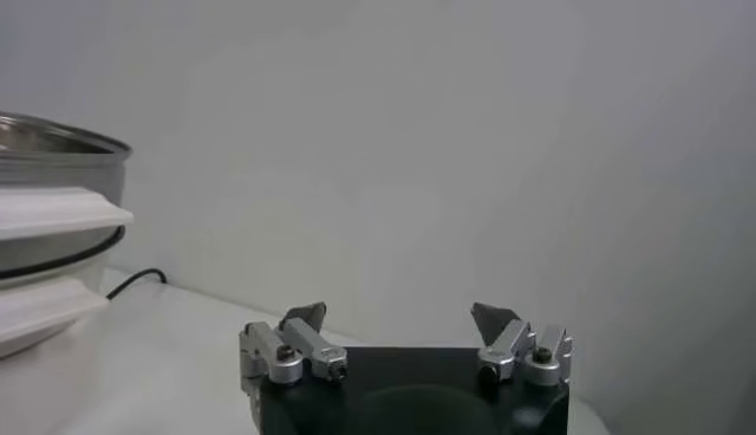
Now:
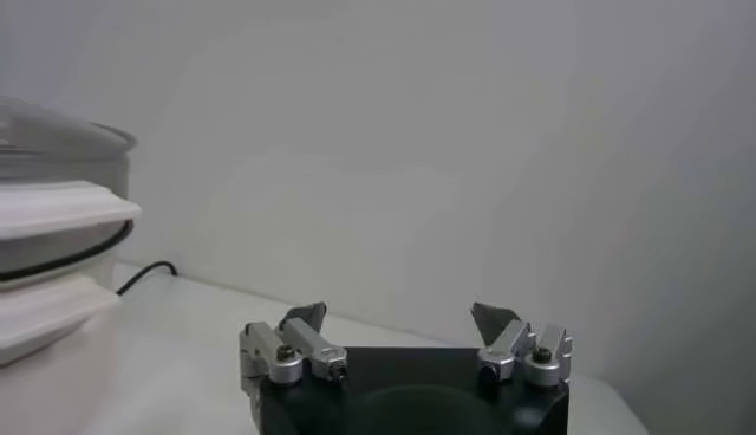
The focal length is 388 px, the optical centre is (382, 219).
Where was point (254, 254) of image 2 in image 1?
[243, 264]
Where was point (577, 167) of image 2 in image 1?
[558, 186]
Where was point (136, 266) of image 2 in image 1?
[125, 272]
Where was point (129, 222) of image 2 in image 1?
[121, 228]
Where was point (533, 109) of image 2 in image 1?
[517, 129]
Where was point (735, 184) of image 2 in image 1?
[707, 207]
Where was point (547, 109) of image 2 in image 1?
[530, 130]
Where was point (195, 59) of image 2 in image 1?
[193, 72]
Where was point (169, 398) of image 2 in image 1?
[152, 404]
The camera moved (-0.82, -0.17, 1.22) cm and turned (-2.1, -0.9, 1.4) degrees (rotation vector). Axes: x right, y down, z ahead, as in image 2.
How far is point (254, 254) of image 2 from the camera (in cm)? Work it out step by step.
In image 1: (243, 264)
Lens distortion: small
Corrected for the turn = (243, 264) rotated by (2.1, 0.9, -1.4) degrees = (251, 253)
Parallax in x = 251 - 254 = -3 px, too small to triangulate
Depth ~ 54.6 cm
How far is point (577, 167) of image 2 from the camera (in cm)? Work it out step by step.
In image 1: (558, 186)
Lens distortion: small
Corrected for the turn = (558, 186) rotated by (2.1, 0.9, -1.4) degrees = (565, 167)
Parallax in x = 565 - 577 = -12 px
Pixels from centre = 565 - 382 = 183 px
Depth = (focal length * move right - pixels from centre * move ahead) / parallax = (388 * (-0.82) - 183 * 1.22) / (-12) = (-318.16 - 223.26) / (-12) = -541.42 / (-12) = 45.1 cm
